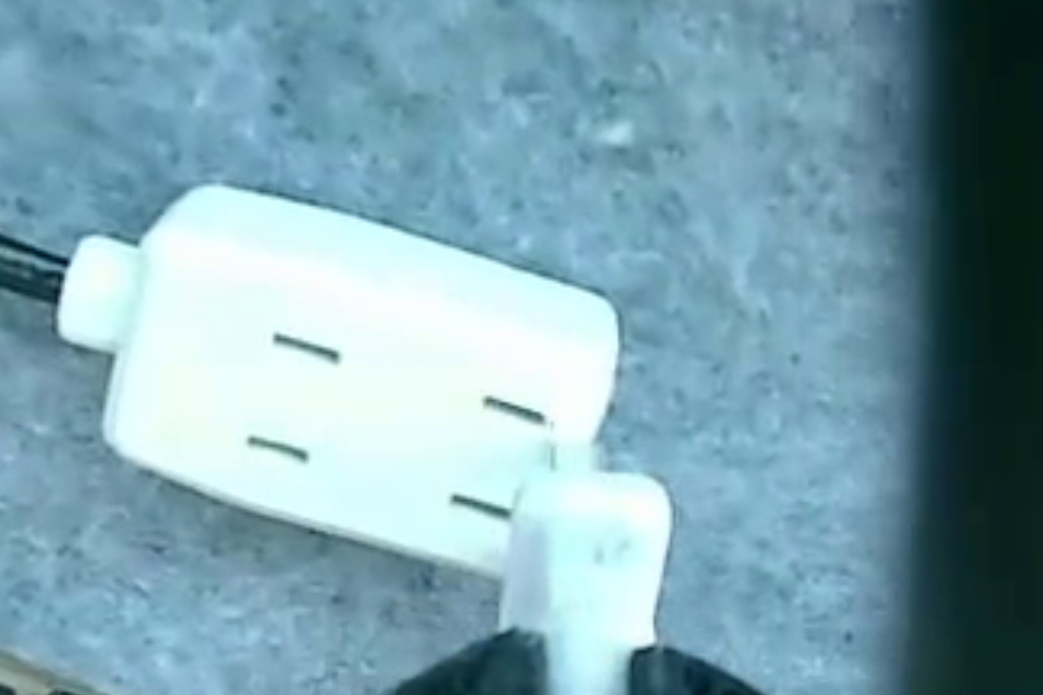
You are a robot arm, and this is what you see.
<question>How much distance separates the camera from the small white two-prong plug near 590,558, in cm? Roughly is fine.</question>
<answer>I'd estimate 14 cm.</answer>
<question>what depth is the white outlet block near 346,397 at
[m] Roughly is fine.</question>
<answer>Depth: 0.15 m.</answer>
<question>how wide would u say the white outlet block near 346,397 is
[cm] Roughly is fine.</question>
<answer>My estimate is 3 cm.</answer>
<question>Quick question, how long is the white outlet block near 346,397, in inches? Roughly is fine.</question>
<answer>About 2 in.</answer>
